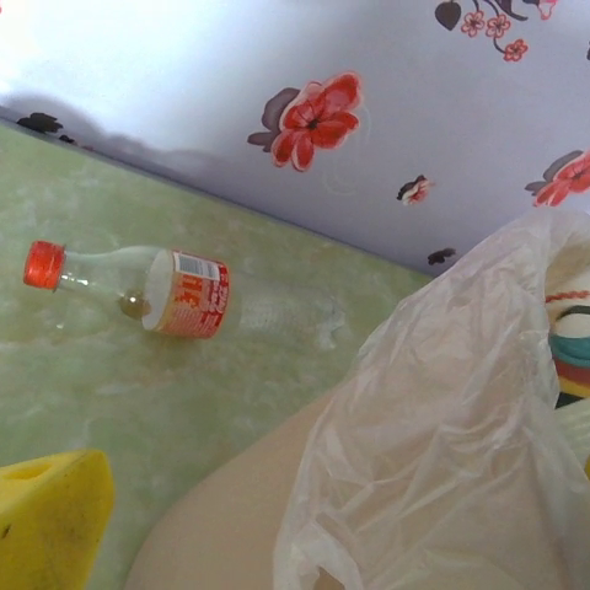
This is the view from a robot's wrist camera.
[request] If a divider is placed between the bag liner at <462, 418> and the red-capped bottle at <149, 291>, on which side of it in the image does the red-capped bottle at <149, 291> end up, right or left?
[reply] left
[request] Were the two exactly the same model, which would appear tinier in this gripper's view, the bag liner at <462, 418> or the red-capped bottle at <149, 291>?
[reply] the red-capped bottle
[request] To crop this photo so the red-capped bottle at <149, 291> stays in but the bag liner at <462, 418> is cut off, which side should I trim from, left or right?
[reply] right
